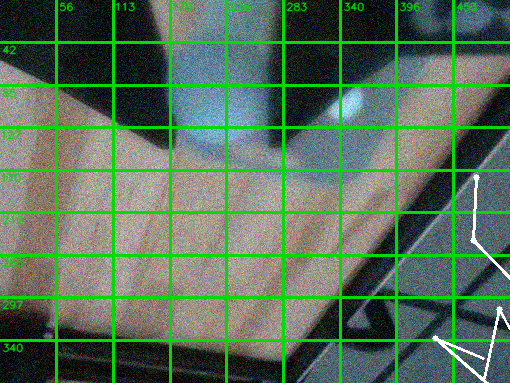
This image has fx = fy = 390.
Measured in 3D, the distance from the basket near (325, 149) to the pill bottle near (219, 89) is 246 mm.
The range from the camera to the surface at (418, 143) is 381 mm.
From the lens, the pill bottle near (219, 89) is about 94 mm away.
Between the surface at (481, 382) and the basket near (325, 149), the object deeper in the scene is the surface at (481, 382).
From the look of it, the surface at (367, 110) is 300 mm from the camera.
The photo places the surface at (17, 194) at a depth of 354 mm.
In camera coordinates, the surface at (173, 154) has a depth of 353 mm.
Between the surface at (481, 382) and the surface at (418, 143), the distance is 2938 mm.
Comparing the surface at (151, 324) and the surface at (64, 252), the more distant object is the surface at (151, 324).
